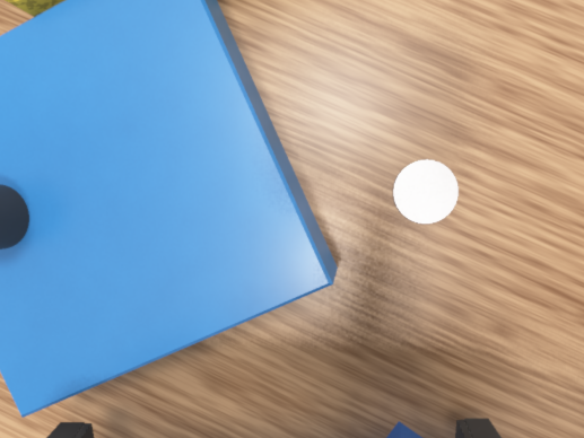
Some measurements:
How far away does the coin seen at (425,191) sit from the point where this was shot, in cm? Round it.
13 centimeters
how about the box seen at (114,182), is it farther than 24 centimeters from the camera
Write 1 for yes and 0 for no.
0
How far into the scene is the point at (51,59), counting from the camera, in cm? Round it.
12 centimeters
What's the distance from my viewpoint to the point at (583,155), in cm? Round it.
12 centimeters
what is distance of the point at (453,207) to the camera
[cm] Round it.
13 centimeters
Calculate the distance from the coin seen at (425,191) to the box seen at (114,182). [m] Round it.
0.08 meters
